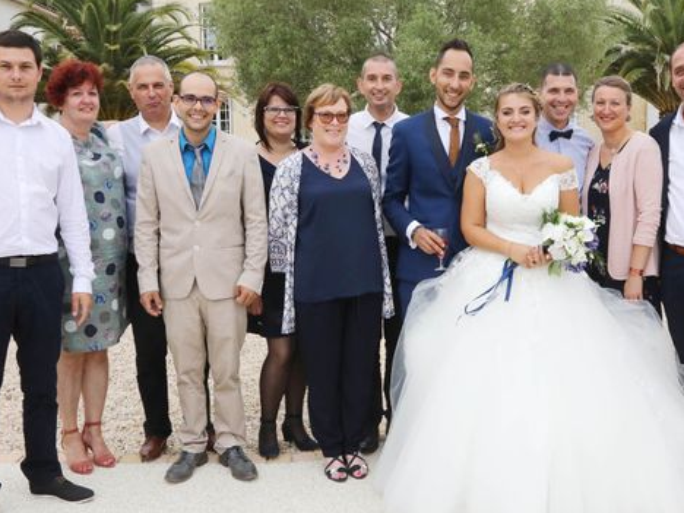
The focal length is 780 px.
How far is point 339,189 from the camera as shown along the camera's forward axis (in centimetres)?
436

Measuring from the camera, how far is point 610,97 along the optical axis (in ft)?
14.4

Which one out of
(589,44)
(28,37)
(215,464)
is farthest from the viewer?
(589,44)

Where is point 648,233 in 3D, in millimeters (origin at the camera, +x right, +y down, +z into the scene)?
(1699, -130, 4240)

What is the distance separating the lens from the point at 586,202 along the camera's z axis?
460cm

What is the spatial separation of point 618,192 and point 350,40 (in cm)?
1579

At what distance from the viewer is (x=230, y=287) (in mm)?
4488

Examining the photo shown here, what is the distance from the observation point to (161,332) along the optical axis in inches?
189

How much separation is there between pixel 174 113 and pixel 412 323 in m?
2.15

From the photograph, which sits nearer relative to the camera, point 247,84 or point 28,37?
point 28,37

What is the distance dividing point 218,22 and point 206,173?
16.5 meters

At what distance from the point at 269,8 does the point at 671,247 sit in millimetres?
16558

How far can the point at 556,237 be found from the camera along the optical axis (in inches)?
152

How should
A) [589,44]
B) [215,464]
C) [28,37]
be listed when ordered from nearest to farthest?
[28,37] < [215,464] < [589,44]

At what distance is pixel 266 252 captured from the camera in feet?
15.0

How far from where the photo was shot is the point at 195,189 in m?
4.50

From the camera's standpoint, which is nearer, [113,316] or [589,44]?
[113,316]

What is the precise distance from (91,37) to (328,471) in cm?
2286

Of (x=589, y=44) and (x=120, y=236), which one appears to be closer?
(x=120, y=236)

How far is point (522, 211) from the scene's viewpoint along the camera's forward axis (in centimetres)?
417

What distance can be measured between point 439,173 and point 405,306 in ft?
2.74

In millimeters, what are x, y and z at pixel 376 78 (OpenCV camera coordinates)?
(222, -1148, 5030)

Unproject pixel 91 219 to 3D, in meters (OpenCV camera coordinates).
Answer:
(-1.41, -0.20, 4.48)
